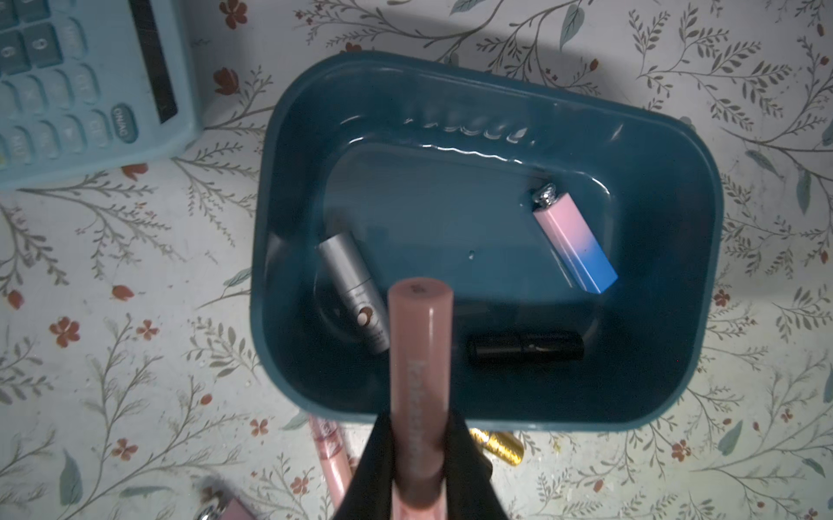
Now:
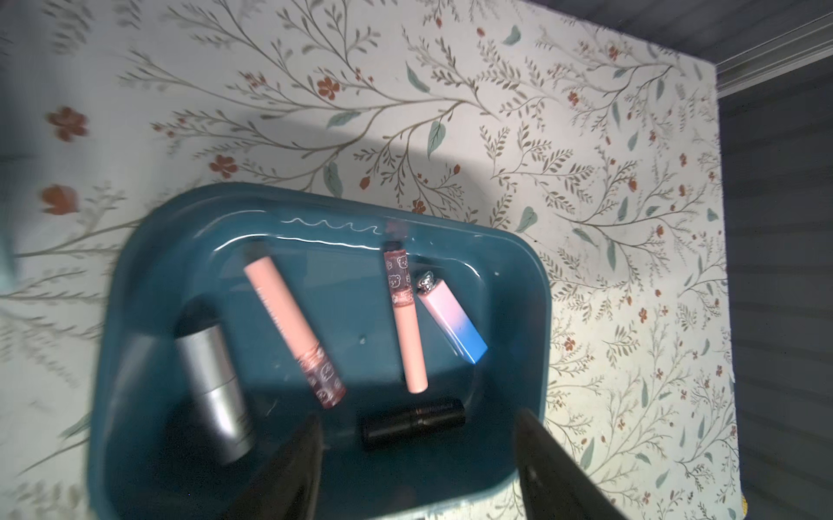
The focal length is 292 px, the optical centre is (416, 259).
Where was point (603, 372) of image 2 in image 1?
[768, 343]
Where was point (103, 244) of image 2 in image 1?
[255, 123]
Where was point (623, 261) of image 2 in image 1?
[821, 202]
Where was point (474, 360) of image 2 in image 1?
[599, 290]
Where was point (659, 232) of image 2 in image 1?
out of view
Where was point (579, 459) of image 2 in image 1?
[718, 441]
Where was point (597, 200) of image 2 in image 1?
[791, 114]
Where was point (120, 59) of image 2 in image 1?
out of view
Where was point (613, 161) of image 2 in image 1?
[825, 60]
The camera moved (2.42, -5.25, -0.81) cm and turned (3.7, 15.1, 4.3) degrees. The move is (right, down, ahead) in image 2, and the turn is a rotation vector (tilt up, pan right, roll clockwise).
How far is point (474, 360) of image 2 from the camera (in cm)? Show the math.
Match in image 1: (599, 290)
Lens distortion: small
Without the rotation = (599, 290) rotated by (-3.7, -15.1, -4.3) degrees = (508, 295)
Shift in y = 295 - 360 = -65 px
Pixels from centre = 295 - 259 = 36 px
Depth = (focal length × move down - pixels from centre × move ahead) / shift = (292 × (-5.25) - 36 × (-0.81)) / (-65) = (-1533 - (-29.16)) / (-65) = -1503.84 / (-65) = 23.1 cm
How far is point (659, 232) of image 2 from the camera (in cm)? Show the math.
Match in image 1: out of view, so can't triangulate
Depth by eye ≈ 37.1 cm
